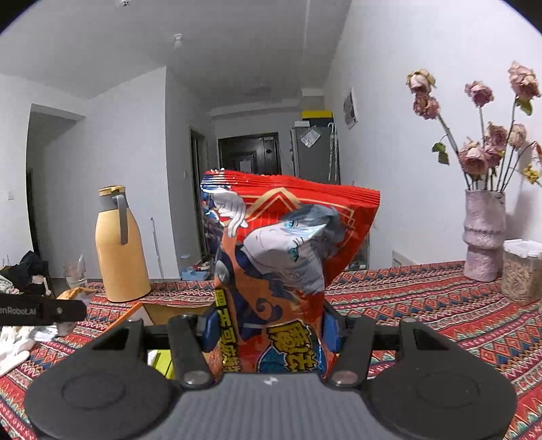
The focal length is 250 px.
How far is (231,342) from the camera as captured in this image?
115 millimetres

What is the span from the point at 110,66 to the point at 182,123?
1.32 metres

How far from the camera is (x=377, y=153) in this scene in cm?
157.6

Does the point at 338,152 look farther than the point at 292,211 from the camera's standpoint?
Yes

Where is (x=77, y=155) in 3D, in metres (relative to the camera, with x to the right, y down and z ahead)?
(-2.659, -1.214, 2.532)

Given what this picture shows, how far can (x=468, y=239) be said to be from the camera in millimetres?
511

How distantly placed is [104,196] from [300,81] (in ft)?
11.48

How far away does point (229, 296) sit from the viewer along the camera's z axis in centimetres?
11.0

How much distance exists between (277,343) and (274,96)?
4.56m

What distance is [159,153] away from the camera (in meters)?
2.54

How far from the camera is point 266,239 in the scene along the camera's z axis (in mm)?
102

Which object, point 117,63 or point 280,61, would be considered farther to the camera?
point 280,61

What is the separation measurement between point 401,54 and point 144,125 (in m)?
2.71

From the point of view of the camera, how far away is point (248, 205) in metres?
0.11

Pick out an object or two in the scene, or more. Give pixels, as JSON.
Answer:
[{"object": "clear food jar", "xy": [522, 271]}]

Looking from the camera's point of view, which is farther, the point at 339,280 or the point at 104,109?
the point at 104,109

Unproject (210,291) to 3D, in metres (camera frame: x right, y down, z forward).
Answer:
(-0.159, 0.122, 0.634)

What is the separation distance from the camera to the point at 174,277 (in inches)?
111.59
